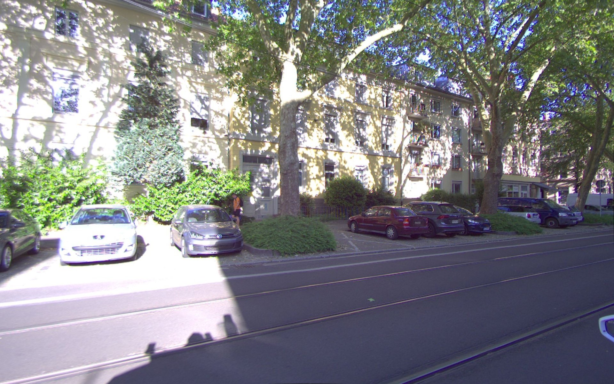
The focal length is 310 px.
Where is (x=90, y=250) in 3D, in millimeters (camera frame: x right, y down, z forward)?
(-5395, 1331, 7779)

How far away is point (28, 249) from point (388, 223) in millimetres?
12648

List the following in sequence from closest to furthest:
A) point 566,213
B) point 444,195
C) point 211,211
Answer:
point 211,211 → point 566,213 → point 444,195

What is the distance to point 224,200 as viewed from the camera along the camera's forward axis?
21012mm

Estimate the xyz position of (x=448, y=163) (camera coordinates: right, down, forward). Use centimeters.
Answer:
(1498, -322, 3380)

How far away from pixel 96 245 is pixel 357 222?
1098 centimetres

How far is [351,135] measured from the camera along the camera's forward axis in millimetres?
26885

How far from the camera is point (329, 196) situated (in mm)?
21933

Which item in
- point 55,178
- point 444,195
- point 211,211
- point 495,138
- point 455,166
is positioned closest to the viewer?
point 211,211

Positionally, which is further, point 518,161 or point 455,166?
point 518,161

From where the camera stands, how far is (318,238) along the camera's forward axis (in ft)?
34.3

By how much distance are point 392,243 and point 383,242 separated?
377mm

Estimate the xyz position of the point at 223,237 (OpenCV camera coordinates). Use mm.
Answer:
(-2482, 1190, 9099)

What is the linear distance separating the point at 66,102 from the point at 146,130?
1069cm

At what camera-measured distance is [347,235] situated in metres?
13.6

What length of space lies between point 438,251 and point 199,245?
719cm

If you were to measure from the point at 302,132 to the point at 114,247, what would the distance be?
1808 centimetres

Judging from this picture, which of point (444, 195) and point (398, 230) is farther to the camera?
point (444, 195)

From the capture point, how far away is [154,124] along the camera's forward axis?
15.4 metres

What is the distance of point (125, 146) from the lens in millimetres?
14717

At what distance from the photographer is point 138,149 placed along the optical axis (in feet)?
49.1

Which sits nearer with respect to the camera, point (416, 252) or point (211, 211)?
point (416, 252)

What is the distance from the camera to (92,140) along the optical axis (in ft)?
57.1
